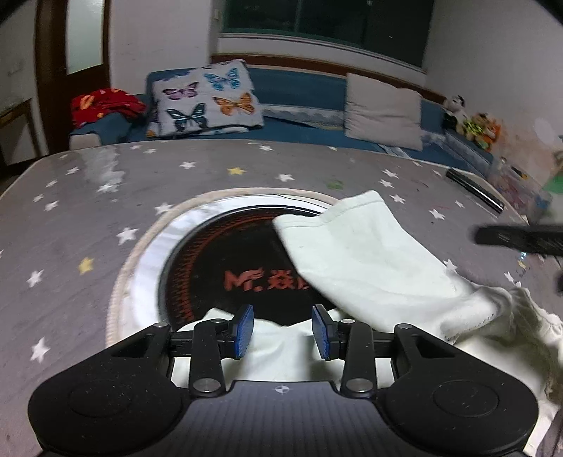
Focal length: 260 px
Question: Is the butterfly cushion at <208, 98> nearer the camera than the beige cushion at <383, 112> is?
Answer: Yes.

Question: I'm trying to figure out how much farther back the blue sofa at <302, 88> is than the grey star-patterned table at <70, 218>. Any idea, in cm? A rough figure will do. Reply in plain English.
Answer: I'd say 128cm.

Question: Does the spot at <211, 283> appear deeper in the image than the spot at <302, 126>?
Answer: No.

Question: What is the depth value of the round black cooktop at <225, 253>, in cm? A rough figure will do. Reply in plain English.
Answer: I'd estimate 27cm.

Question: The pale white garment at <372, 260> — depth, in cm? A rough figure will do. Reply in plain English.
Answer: It's about 24cm away.

